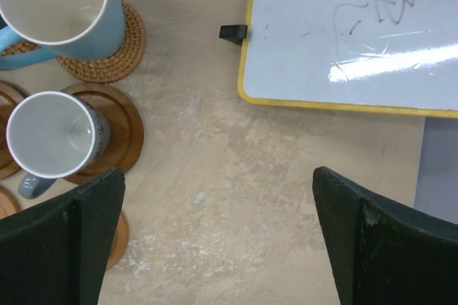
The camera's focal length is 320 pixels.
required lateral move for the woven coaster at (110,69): left
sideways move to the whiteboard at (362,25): 4.9 in right
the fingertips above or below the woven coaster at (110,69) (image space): below
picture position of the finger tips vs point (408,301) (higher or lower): higher
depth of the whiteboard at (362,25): 10.8 in
